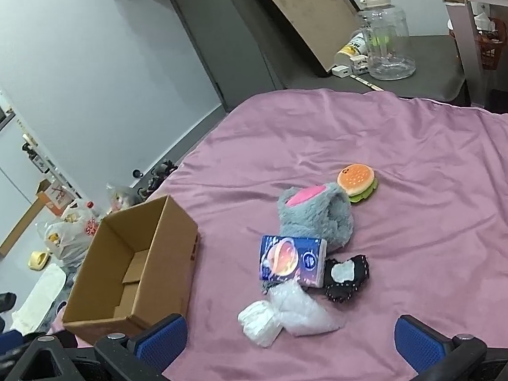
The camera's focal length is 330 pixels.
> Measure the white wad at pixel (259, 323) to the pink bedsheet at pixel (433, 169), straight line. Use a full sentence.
The white wad at pixel (259, 323) and the pink bedsheet at pixel (433, 169) are 31.4 centimeters apart.
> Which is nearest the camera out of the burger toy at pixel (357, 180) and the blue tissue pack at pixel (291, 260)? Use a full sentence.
In the comparison between the burger toy at pixel (357, 180) and the blue tissue pack at pixel (291, 260), the closer to the camera is the blue tissue pack.
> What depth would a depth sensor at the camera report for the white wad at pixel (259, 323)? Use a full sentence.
From the viewpoint of this photo, the white wad at pixel (259, 323) is 33.8 centimeters away.
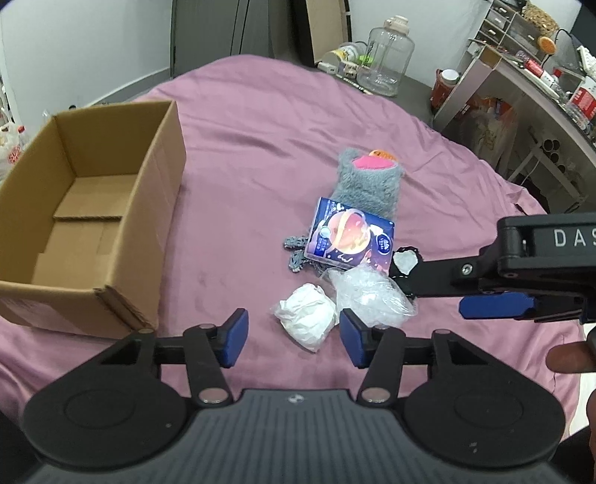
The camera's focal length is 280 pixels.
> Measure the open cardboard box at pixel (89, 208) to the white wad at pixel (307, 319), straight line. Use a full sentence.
The open cardboard box at pixel (89, 208) and the white wad at pixel (307, 319) are 25.1 centimeters apart.
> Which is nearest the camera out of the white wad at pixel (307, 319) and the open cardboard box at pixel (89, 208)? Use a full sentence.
In the comparison between the white wad at pixel (307, 319) and the open cardboard box at pixel (89, 208), the closer to the camera is the white wad.
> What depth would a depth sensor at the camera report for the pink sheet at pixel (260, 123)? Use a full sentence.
From the viewpoint of this photo, the pink sheet at pixel (260, 123) is 36.8 centimeters away.
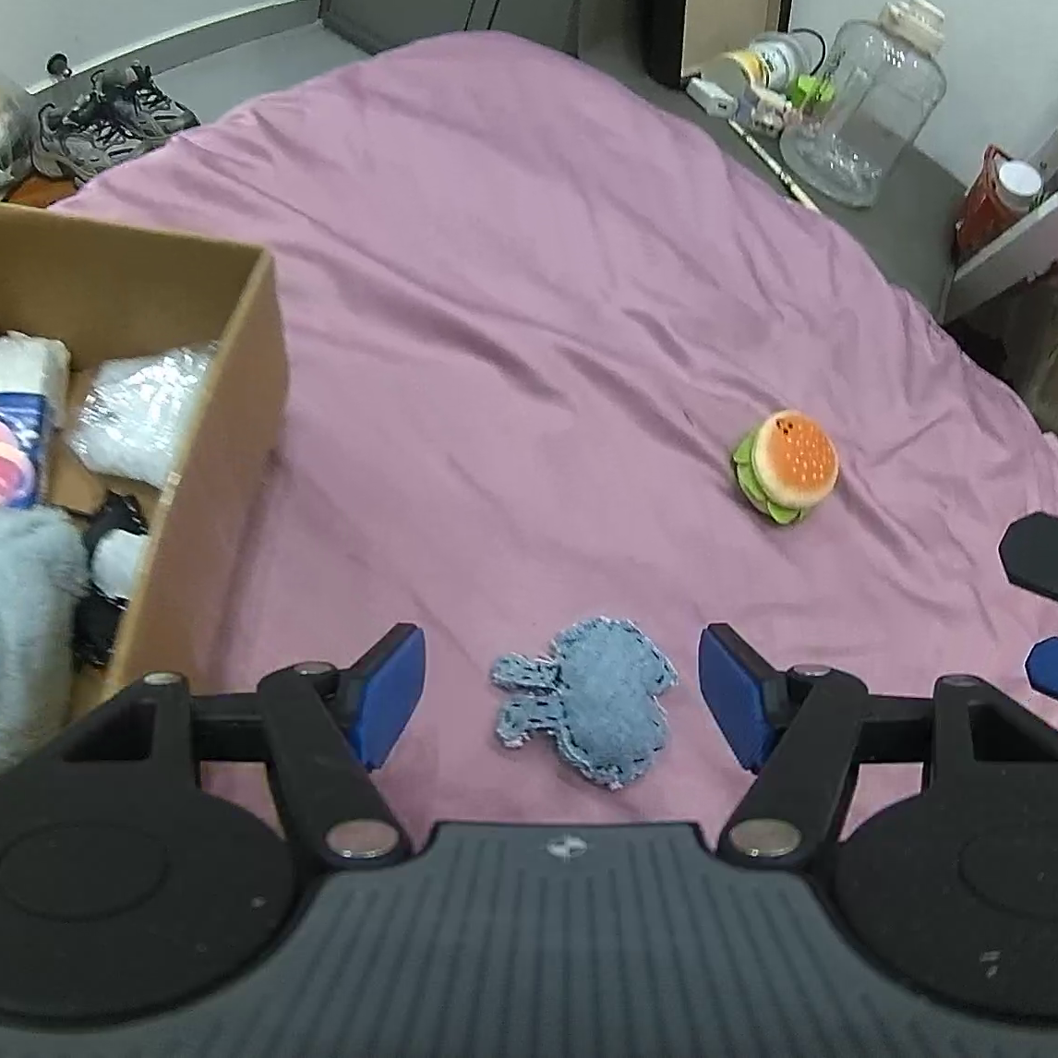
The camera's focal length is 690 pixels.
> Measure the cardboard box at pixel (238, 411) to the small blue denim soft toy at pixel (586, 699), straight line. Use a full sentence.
The cardboard box at pixel (238, 411) and the small blue denim soft toy at pixel (586, 699) are 16.0 centimeters apart.
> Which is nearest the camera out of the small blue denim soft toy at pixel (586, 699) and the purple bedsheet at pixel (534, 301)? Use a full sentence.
In the comparison between the small blue denim soft toy at pixel (586, 699) and the purple bedsheet at pixel (534, 301), the closer to the camera is the small blue denim soft toy.
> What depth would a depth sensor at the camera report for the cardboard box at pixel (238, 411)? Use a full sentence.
From the viewpoint of this photo, the cardboard box at pixel (238, 411) is 20.9 centimeters away.
